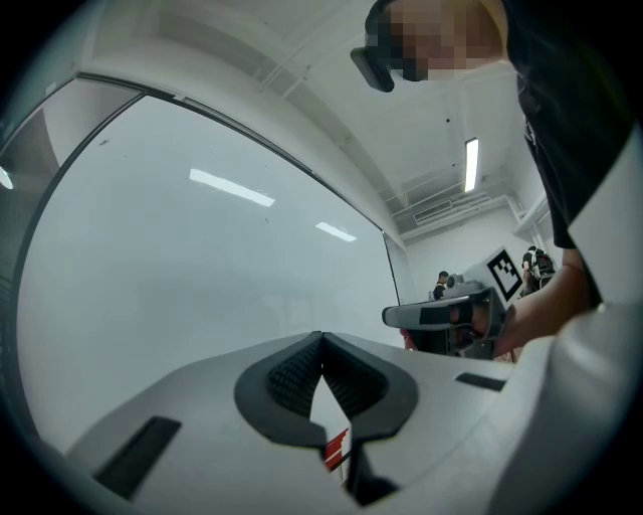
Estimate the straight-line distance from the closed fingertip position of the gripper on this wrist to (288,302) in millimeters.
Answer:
197

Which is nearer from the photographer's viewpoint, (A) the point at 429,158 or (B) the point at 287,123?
(B) the point at 287,123

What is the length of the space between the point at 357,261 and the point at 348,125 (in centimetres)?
209.7

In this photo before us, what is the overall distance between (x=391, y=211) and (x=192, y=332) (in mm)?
4140

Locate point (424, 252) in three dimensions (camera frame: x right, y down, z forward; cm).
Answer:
(266.2, -11.3, 344.1)

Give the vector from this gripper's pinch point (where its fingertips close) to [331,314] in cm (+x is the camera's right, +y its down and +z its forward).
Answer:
(1.8, 9.0, 25.7)

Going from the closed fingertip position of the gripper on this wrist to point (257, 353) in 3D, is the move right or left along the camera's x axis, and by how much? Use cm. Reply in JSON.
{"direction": "left", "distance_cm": 4.2}

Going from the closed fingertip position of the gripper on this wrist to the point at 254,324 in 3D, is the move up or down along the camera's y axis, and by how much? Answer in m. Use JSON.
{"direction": "down", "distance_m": 0.058}

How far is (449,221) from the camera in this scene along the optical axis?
2913 mm

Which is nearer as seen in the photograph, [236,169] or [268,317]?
[268,317]

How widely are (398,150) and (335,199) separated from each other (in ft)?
7.963

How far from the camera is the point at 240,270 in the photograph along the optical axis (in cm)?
23.9

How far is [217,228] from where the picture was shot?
8.91 inches

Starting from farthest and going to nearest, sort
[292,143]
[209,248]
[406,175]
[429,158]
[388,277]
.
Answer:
[406,175] > [429,158] > [292,143] > [388,277] > [209,248]

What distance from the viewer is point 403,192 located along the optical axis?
2.925 m

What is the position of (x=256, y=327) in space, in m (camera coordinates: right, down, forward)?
(-0.107, 0.117, 0.228)

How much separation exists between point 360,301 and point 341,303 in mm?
109

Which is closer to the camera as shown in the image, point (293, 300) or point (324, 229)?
point (293, 300)

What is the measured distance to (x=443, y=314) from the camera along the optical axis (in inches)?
5.32

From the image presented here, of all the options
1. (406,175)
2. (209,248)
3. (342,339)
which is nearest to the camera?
(342,339)

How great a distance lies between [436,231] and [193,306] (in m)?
4.509

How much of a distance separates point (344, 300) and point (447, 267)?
3896 mm

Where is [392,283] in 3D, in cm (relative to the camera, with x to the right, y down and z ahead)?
(40.1, 14.5, 79.5)

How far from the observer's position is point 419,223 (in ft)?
10.565

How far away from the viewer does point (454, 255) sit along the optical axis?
9.502 feet

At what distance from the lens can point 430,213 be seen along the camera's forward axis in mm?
2920

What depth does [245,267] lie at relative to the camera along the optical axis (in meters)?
0.247
